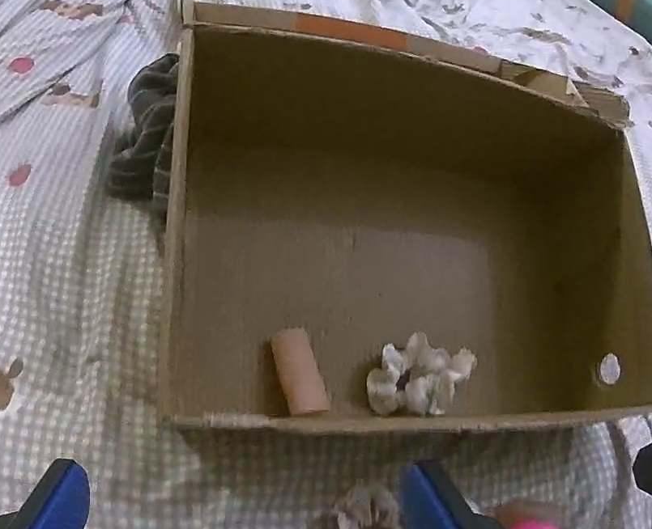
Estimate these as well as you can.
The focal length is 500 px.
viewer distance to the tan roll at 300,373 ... 0.268 meters
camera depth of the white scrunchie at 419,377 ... 0.278 meters
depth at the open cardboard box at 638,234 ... 0.277 meters
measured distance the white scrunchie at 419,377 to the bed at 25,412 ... 0.218 meters
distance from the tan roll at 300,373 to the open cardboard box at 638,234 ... 0.233 meters
